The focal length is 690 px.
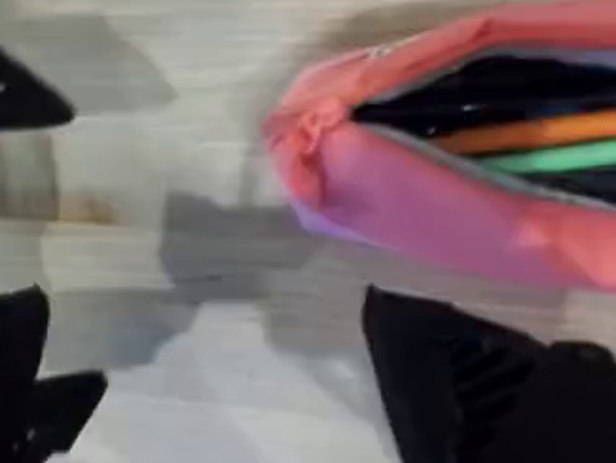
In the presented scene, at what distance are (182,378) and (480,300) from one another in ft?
0.508

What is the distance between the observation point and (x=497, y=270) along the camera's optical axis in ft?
0.899

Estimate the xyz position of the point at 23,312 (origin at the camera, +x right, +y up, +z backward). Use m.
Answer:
(-0.070, -0.020, -0.163)

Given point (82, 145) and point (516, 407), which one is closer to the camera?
point (516, 407)

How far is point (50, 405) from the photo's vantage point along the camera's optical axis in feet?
0.759

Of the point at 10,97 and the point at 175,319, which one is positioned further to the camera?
the point at 175,319

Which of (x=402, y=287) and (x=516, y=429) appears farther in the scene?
(x=402, y=287)

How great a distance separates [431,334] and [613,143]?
164mm

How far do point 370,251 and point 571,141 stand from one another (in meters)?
0.100

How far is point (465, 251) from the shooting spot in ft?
0.892

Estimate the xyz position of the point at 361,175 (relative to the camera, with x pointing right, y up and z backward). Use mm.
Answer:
(18, 20, -257)

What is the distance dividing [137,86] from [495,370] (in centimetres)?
25.3

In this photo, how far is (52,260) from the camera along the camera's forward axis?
1.188ft

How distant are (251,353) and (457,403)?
0.227 meters

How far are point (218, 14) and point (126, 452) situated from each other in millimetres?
239

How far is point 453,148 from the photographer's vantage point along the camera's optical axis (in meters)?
0.292

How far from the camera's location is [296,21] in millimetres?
331

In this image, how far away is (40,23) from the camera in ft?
1.128

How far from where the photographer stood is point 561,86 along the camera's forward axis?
286 mm

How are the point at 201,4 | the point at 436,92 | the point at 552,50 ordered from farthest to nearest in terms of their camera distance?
the point at 201,4 > the point at 436,92 > the point at 552,50

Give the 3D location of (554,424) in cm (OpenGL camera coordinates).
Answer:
(4.2, -3.4, -12.8)

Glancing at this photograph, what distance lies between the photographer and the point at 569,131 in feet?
0.928

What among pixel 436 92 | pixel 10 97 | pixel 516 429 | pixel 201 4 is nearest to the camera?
pixel 516 429
